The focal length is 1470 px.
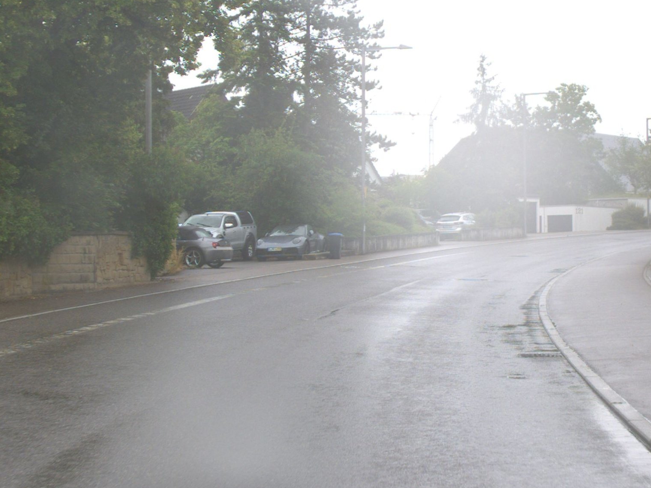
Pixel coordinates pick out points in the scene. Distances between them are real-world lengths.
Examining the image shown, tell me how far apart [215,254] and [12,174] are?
64.4 ft

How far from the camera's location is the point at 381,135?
65.1 m

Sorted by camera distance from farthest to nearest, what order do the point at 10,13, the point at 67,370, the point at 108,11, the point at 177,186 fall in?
1. the point at 177,186
2. the point at 108,11
3. the point at 10,13
4. the point at 67,370

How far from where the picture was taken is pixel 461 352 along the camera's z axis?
55.7ft

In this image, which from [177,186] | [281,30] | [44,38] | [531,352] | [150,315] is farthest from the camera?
[281,30]

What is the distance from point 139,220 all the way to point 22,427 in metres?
21.5

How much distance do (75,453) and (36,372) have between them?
486 centimetres

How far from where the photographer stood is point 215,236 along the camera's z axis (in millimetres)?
44660

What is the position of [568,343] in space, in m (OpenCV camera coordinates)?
(3.00, 1.23, 18.18)

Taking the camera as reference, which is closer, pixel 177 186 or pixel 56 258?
pixel 56 258

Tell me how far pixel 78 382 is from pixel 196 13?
44.1ft

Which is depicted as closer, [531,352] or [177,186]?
[531,352]

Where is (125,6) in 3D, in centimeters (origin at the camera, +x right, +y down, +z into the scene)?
(-352, -415, 2588)

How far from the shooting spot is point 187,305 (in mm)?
25181

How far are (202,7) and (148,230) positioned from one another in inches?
321

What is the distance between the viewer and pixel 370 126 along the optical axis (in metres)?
78.2

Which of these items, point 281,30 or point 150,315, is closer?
point 150,315

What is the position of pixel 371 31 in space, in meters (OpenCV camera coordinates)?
(1.98, -9.04, 63.04)

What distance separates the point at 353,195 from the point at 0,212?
34.8m

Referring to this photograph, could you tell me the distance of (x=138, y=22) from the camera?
988 inches

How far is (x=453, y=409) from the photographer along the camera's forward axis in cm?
1197

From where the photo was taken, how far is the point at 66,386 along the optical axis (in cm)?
1306

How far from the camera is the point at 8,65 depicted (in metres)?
25.2
